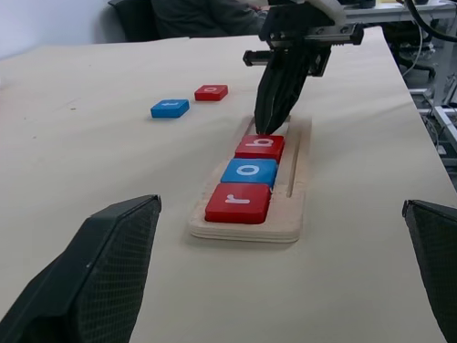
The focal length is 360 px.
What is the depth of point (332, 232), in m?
0.192
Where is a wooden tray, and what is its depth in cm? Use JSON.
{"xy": [281, 228], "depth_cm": 18.5}
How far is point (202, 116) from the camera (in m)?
0.352
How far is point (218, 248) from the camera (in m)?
0.187
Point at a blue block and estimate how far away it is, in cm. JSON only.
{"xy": [243, 171], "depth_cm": 22.8}
